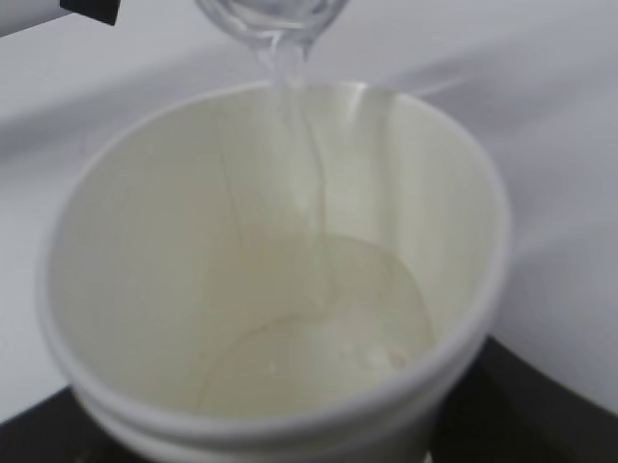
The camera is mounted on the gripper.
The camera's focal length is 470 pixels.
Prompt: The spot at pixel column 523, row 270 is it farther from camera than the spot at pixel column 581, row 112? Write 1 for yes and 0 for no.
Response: 0

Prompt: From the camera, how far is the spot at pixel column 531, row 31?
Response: 34.3 centimeters

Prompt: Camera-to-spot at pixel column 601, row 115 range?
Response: 26.0 centimeters

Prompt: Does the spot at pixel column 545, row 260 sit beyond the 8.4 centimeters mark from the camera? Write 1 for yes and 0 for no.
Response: 1

